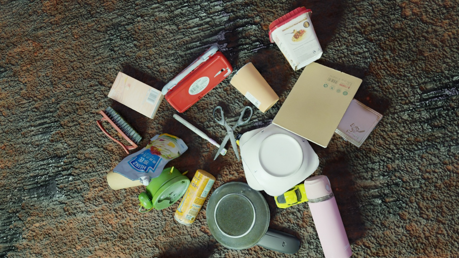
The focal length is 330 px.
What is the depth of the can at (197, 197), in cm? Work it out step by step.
Opposite edges: (207, 172), (181, 223)
Physical size ≈ 15.7 cm
Apparent size = √((207 − 181)² + (223 − 172)²) = 57 px
Depth = focal length × physical size / apparent size = 330 × 15.7 / 57 = 90.9 cm
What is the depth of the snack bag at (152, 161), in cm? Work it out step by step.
Opposite edges: (114, 190), (176, 137)
Physical size ≈ 21.6 cm
Apparent size = √((176 − 114)² + (190 − 137)²) = 82 px
Depth = focal length × physical size / apparent size = 330 × 21.6 / 82 = 86.9 cm
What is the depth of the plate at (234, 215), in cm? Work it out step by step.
Opposite edges: (238, 181), (238, 250)
Physical size ≈ 18.1 cm
Apparent size = 250 − 181 = 69 px
Depth = focal length × physical size / apparent size = 330 × 18.1 / 69 = 86.6 cm
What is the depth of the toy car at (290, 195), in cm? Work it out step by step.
Opposite edges: (275, 200), (305, 191)
Physical size ≈ 8.2 cm
Apparent size = √((305 − 275)² + (200 − 191)²) = 31 px
Depth = focal length × physical size / apparent size = 330 × 8.2 / 31 = 87.3 cm
